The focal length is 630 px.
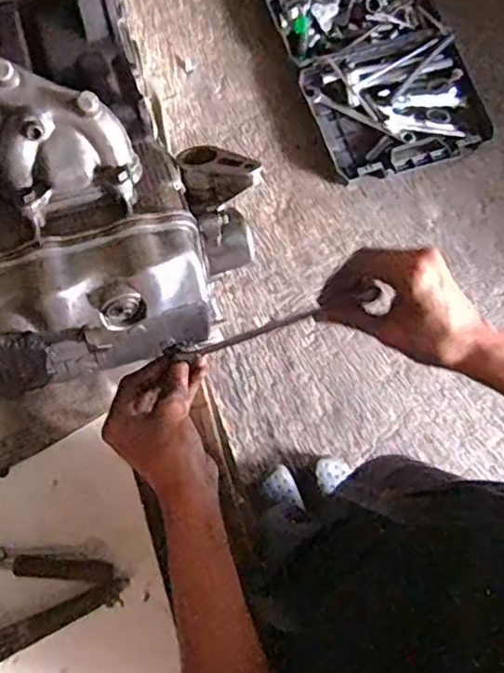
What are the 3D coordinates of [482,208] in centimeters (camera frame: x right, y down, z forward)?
(55.6, -31.2, 152.4)

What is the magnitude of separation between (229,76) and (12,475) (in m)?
1.159

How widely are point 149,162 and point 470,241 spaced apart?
1.188 meters

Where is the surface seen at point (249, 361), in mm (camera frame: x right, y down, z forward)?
(-6, 55, 1402)

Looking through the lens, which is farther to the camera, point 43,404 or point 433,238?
point 433,238

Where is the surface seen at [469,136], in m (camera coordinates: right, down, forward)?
(0.529, -0.489, 1.523)

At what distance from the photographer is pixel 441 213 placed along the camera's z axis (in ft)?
4.983

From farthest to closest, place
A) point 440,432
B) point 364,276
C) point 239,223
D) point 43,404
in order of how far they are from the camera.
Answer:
point 440,432
point 43,404
point 239,223
point 364,276

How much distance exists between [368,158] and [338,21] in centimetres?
36.5

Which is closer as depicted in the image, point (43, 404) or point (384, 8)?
point (43, 404)

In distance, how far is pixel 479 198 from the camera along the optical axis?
1.525 m

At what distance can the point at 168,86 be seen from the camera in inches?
58.57

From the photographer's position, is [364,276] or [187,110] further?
[187,110]

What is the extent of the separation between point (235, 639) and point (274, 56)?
1.379 m

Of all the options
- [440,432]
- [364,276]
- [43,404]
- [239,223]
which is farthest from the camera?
[440,432]

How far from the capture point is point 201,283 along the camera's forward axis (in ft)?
1.603

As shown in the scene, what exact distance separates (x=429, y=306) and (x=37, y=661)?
55.2 centimetres

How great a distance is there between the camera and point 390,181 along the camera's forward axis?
1499 millimetres

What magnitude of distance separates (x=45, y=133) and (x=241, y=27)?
4.106 ft

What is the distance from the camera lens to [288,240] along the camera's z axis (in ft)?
4.838

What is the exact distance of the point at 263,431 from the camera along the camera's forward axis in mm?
1393

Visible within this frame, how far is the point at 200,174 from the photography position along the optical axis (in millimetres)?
516

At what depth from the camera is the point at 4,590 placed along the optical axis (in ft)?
2.210
